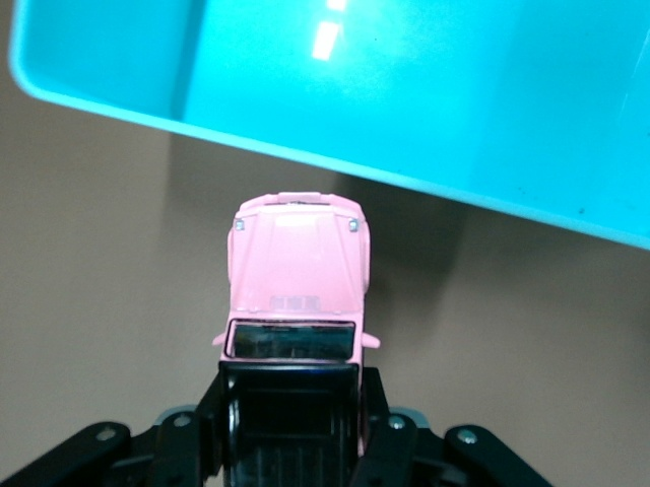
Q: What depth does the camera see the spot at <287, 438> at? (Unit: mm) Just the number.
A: 122
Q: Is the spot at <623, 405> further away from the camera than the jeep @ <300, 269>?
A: yes
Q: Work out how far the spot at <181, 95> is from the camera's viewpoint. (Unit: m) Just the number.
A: 0.232
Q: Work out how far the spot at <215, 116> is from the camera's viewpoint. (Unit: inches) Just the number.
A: 9.3
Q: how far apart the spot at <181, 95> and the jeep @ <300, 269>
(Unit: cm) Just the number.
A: 15.6
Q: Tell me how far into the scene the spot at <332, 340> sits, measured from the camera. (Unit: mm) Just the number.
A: 128
